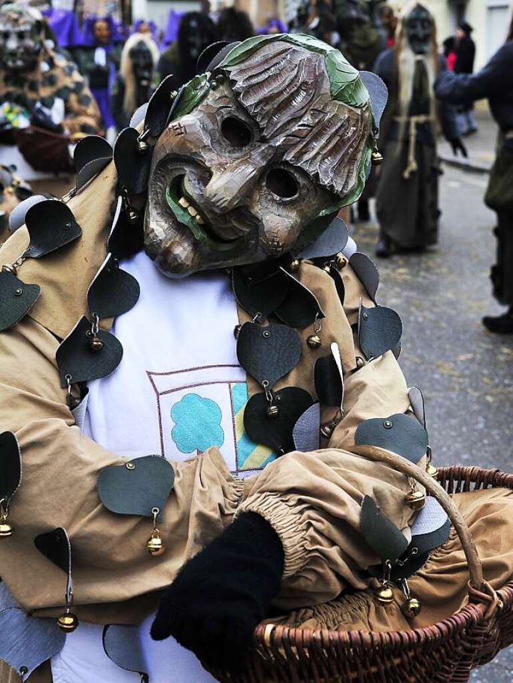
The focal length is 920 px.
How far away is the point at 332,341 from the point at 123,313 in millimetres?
433

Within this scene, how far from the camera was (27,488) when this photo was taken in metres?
1.54

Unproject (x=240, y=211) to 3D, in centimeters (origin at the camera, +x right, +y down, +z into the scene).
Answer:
(-3, -25, 175)

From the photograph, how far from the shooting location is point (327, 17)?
8695 mm

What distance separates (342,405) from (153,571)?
51cm

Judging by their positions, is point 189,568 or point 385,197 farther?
point 385,197

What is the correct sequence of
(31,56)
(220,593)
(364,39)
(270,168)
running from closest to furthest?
(220,593), (270,168), (31,56), (364,39)

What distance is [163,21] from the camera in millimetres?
19078

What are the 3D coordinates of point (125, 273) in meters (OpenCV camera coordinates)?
(-0.26, -0.13, 1.79)

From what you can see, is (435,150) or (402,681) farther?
(435,150)

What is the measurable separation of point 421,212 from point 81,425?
6566mm

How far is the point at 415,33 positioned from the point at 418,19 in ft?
0.34

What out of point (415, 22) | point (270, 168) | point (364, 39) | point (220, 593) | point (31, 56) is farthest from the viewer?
point (364, 39)

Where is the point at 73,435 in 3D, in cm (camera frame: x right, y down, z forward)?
(-32, 16, 159)

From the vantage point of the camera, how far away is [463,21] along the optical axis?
19141 millimetres

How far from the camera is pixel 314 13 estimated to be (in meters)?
8.82

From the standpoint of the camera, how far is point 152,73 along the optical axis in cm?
908

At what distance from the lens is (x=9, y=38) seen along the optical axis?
5230 millimetres

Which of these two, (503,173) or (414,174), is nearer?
(503,173)

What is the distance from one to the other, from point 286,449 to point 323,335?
25cm

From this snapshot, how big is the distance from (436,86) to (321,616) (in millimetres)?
5577

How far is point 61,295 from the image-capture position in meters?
1.75

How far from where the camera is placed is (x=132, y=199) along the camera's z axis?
1.81 m
